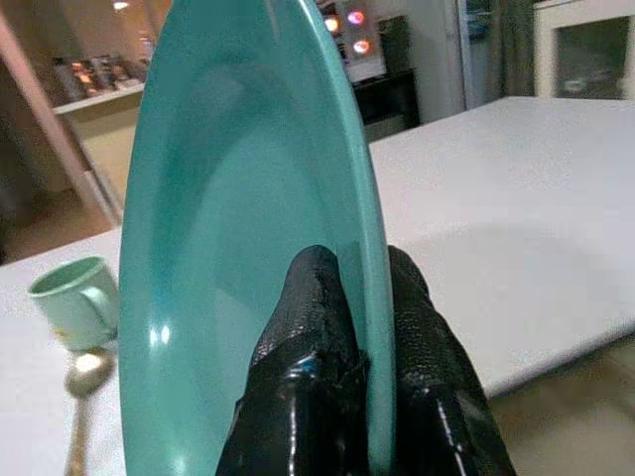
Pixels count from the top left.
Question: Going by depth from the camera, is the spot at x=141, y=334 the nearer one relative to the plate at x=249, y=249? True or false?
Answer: False

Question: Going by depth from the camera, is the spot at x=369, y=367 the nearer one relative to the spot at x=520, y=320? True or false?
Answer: True

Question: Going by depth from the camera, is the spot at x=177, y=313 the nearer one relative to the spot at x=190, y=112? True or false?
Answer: False

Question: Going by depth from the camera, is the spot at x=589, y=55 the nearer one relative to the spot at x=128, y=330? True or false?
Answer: False

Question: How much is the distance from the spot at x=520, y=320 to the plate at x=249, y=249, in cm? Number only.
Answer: 24.9

